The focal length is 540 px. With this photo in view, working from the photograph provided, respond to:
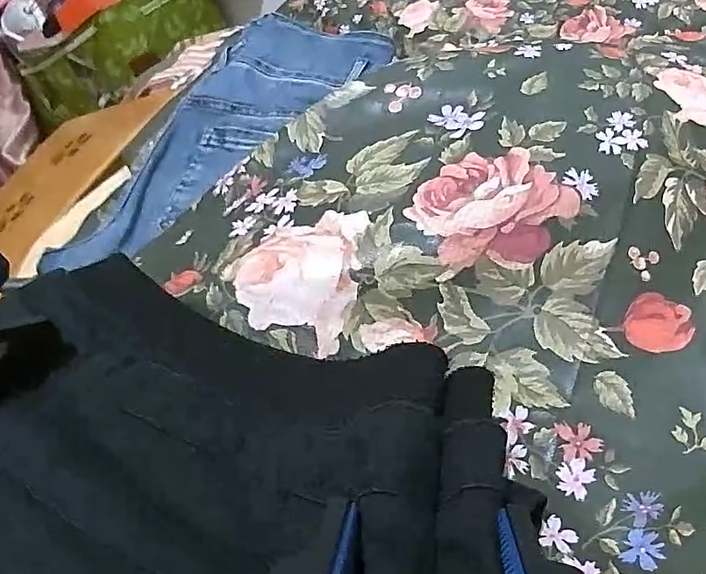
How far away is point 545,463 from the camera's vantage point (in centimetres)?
15.5

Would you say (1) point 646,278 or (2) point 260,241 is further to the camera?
(2) point 260,241

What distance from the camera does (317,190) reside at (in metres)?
0.24

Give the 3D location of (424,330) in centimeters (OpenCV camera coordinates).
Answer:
(2.6, 1.5, 19.3)

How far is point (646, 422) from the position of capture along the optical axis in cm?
15.8

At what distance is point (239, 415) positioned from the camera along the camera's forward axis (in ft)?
0.51

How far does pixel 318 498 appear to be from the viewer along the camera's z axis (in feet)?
0.41

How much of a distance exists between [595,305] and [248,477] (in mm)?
135

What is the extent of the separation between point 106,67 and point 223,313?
4.829ft

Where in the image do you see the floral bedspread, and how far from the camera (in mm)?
(659,265), 186 mm

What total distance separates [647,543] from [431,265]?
0.12 m

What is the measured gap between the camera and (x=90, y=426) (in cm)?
16.0

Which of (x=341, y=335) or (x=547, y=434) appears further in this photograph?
(x=341, y=335)

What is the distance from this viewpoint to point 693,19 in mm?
322

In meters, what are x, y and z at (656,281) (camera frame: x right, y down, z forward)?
(0.115, -0.006, 0.184)

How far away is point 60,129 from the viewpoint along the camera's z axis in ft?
2.84

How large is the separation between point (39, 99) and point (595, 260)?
1.91 metres

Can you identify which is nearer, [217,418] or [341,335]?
[217,418]
